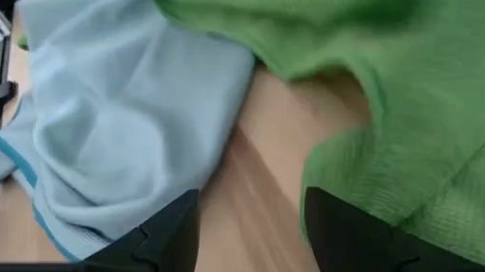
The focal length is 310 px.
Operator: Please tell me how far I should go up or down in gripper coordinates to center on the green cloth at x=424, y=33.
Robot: 56 mm up
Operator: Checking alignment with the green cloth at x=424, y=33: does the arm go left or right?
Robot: right
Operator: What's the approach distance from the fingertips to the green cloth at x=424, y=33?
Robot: 34 mm
